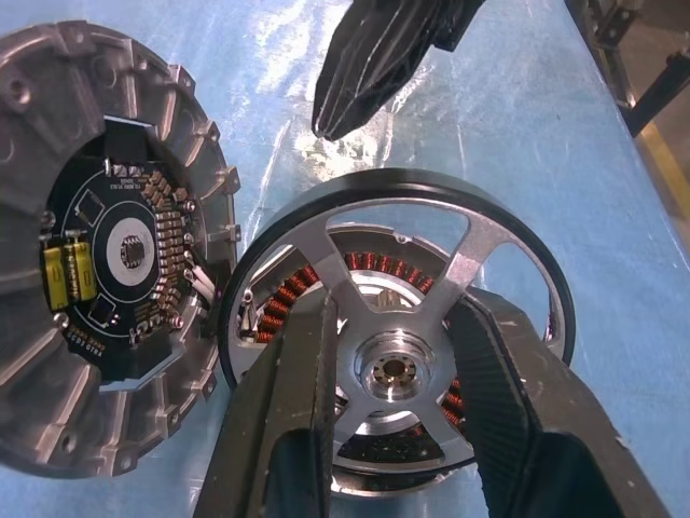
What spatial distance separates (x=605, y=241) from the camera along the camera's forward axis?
0.23 meters

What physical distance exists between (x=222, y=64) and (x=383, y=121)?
0.11 m

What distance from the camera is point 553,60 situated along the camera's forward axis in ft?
1.06

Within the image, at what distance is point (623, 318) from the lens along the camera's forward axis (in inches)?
7.80

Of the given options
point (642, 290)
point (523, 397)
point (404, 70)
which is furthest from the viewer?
point (642, 290)

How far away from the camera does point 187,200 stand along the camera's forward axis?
118 millimetres

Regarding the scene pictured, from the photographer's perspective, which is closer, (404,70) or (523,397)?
(523,397)

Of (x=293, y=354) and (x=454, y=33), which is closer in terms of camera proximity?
(x=293, y=354)

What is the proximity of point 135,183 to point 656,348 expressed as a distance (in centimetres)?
22.1

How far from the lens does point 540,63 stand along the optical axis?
1.044 feet

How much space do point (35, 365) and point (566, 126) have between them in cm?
30.9

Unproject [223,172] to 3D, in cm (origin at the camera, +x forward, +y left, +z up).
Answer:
(13.0, 3.7, 2.8)

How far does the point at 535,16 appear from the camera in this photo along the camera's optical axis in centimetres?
36.1

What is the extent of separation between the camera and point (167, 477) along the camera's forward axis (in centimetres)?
13.8

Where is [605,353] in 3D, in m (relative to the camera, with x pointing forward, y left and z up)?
(0.185, -0.116, -0.040)

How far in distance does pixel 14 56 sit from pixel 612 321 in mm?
229

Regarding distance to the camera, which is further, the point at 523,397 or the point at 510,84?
the point at 510,84

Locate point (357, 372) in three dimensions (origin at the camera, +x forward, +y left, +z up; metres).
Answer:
(0.097, -0.003, -0.025)

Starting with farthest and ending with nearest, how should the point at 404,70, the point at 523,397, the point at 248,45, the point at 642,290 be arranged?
the point at 248,45, the point at 642,290, the point at 404,70, the point at 523,397

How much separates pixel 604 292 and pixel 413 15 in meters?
0.16

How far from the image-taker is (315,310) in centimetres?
8.3

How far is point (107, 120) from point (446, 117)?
0.725 ft

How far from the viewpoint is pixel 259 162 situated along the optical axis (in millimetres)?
221
